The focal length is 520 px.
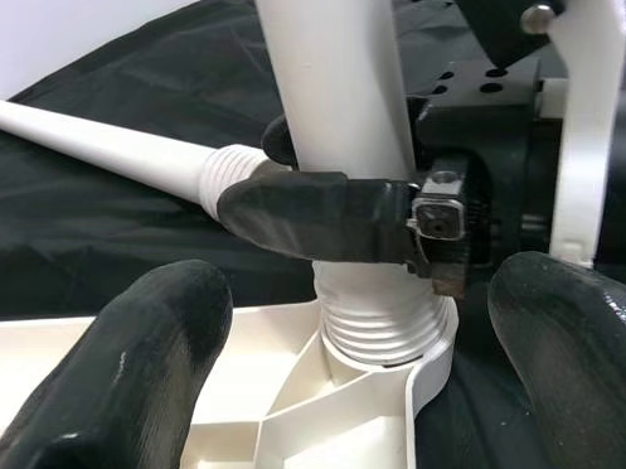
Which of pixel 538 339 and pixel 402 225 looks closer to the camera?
pixel 538 339

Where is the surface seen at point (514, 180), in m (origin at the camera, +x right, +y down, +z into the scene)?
(0.049, -0.013, 0.122)

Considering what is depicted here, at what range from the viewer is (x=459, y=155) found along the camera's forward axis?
5.08 inches

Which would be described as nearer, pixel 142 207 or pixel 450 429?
pixel 450 429

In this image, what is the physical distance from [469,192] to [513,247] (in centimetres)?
1.9

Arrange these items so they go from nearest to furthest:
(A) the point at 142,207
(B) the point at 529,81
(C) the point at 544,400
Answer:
(C) the point at 544,400 → (B) the point at 529,81 → (A) the point at 142,207

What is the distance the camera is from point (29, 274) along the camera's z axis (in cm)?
27.6

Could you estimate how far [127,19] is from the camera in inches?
21.22

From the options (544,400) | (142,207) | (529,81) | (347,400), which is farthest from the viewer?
(142,207)

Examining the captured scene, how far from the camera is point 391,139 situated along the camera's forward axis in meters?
0.15

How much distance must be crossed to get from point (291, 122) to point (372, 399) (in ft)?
0.33

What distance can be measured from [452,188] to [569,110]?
1.16 inches

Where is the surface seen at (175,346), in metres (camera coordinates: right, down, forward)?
(-0.020, 0.016, 0.072)

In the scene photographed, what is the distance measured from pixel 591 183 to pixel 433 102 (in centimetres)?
4.6

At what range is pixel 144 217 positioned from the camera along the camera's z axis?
298 mm

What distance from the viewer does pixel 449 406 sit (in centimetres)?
18.8

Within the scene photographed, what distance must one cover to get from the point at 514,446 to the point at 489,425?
0.036 feet

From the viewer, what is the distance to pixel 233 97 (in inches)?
16.46

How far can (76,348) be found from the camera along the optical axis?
0.07 m

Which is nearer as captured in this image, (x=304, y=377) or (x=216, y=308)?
(x=216, y=308)

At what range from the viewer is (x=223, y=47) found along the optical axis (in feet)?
1.64

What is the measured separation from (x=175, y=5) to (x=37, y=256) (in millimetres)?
403

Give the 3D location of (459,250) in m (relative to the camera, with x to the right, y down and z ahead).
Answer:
(0.037, 0.004, 0.126)
